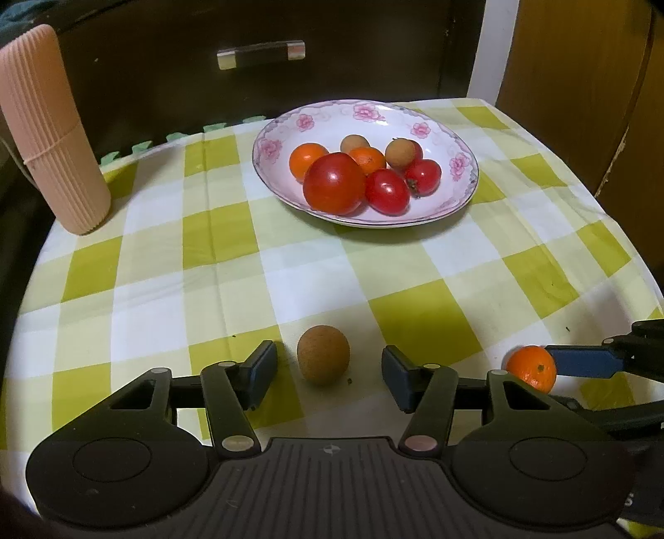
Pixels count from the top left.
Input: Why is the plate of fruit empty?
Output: It isn't empty; it holds several fruits.
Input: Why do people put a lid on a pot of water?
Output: A lid traps heat, so the water boils faster.
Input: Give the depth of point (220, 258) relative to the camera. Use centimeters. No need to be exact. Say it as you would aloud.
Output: twenty centimetres
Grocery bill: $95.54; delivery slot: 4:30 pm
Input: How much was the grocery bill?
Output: The grocery bill was $95.54.
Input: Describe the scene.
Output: A checked cloth covers a table with a floral plate of small red, orange and brown fruits on it. A brown fruit sits between the black gripper's open jaws, and an orange one is near another dark tool on the right. A ribbed pink object stands at the upper left, with dark and brown furniture behind.
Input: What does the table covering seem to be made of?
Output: Fabric or soft plastic sheeting
